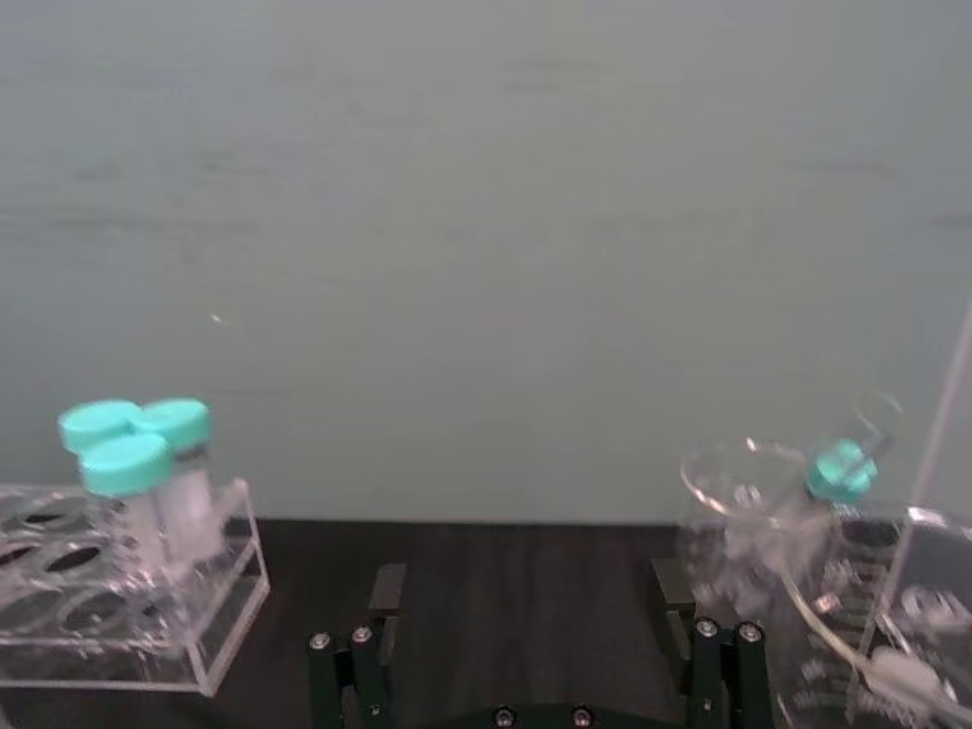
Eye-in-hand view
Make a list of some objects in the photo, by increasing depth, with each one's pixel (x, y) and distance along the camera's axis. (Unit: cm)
tube with teal cap: [126, 474], 24.8 cm
tube with teal cap: [82, 426], 28.4 cm
tube with teal cap: [184, 424], 28.4 cm
clear plastic box: [70, 618], 29.6 cm

